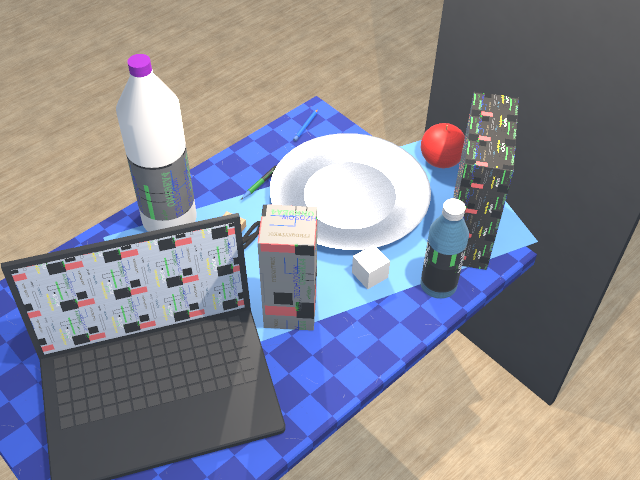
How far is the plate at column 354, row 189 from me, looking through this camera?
1.36 m
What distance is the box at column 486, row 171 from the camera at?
1.10 m
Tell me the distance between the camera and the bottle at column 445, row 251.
1.14 m
